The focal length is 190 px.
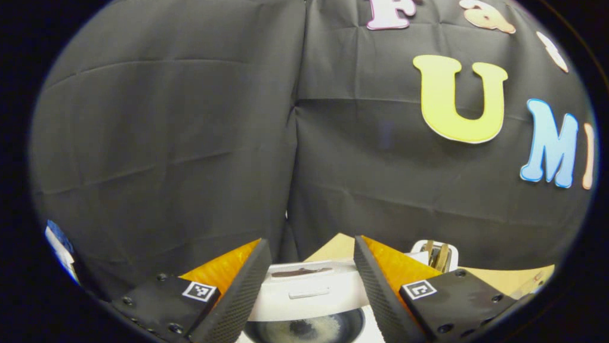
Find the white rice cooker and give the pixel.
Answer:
[308, 324]

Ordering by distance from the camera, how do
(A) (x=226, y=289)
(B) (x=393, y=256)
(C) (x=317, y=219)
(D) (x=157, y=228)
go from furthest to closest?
(C) (x=317, y=219) → (D) (x=157, y=228) → (B) (x=393, y=256) → (A) (x=226, y=289)

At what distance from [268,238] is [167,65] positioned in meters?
0.926

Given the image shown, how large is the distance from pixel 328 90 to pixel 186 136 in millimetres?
583

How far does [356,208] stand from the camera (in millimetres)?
733

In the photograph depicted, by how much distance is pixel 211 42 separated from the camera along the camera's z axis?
1.553 ft

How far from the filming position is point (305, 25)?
0.688m

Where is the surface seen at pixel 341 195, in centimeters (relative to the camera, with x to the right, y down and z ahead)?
(15.1, 11.6, 76.6)

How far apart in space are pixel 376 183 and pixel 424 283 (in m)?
0.636

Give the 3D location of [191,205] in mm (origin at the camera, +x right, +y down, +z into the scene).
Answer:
(-413, 147, 596)

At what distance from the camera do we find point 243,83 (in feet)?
2.027

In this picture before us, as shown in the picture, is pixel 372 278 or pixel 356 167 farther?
pixel 356 167

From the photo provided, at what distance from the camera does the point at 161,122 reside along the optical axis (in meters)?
0.464

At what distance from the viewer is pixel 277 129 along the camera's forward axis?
0.768 m

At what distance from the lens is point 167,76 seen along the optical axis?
425mm

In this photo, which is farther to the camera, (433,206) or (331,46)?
(331,46)

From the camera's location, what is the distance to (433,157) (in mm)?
524

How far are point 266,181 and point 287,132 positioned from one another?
0.252 meters
